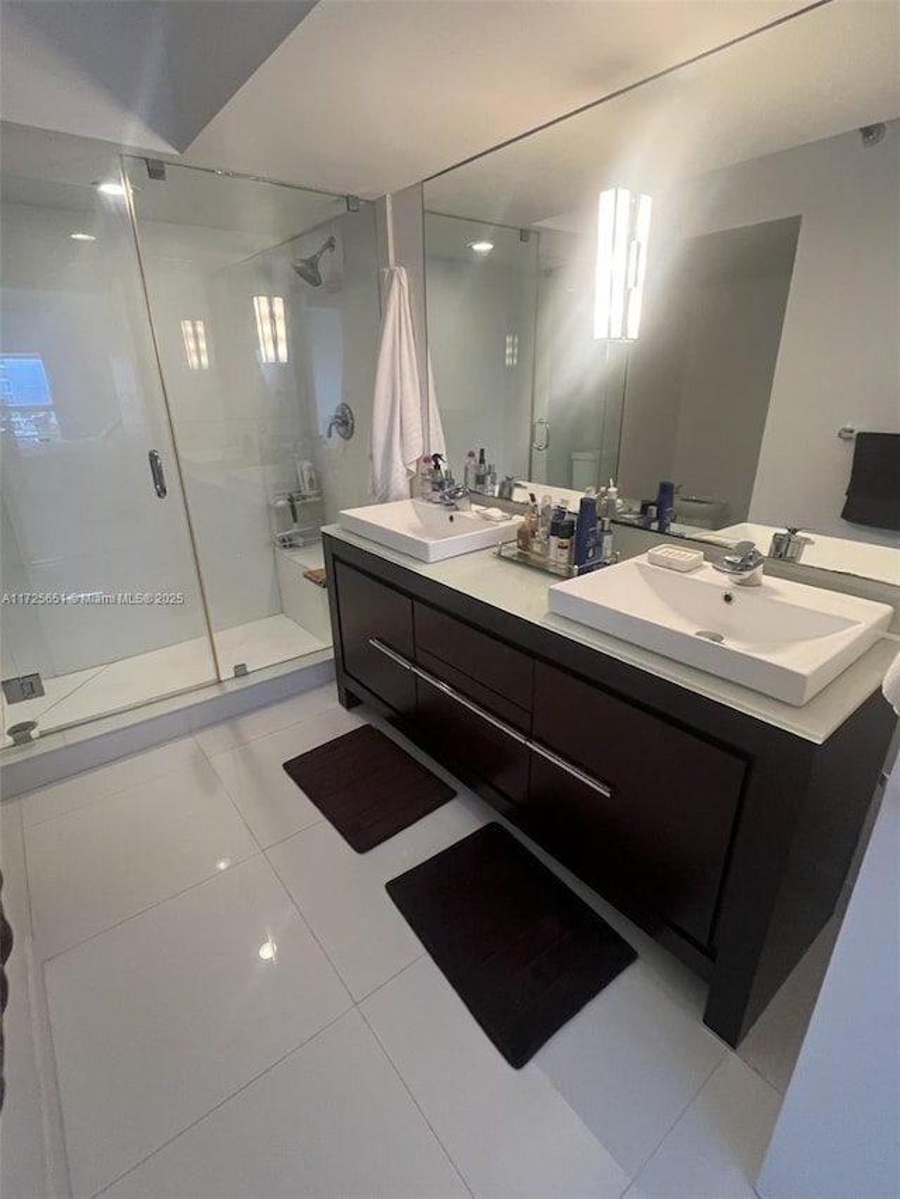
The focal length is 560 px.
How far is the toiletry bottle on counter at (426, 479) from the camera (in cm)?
244.3
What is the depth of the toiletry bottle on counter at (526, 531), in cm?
183.2
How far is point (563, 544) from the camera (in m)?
1.689
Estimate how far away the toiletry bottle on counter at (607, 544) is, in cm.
168.8
